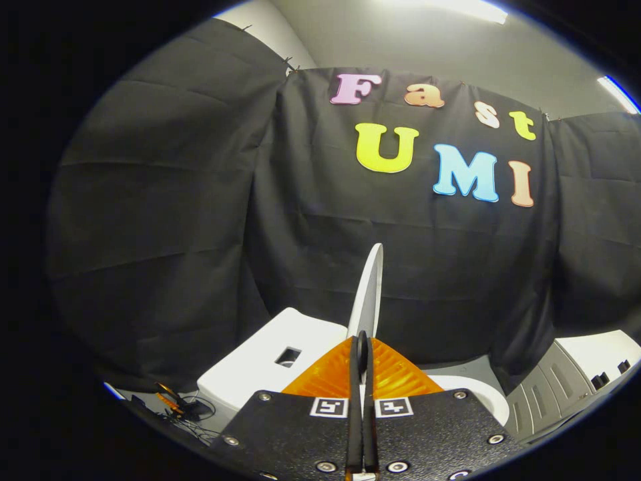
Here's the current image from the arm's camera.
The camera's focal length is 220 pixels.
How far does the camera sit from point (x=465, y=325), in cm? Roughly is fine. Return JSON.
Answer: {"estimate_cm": 93}
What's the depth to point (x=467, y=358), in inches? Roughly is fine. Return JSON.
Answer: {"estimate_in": 38}
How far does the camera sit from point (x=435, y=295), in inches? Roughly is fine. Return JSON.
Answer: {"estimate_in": 37}
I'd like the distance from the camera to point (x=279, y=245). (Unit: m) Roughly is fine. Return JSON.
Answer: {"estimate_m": 1.09}
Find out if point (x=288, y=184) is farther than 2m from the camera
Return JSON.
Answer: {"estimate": false}
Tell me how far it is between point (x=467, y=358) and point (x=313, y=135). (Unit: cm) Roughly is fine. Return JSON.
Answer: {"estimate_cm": 181}
